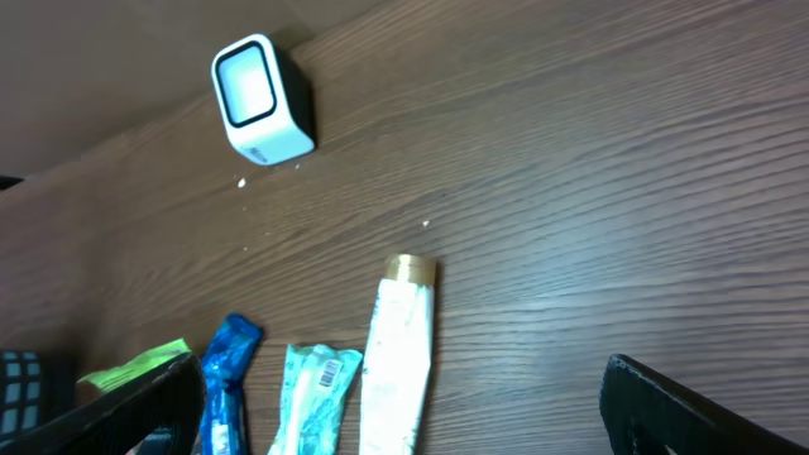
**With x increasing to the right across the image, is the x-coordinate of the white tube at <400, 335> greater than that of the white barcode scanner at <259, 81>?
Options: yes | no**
yes

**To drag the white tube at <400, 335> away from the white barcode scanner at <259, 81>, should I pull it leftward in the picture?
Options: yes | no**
no

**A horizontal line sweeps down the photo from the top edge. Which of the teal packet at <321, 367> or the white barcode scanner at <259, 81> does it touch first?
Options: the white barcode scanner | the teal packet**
the white barcode scanner

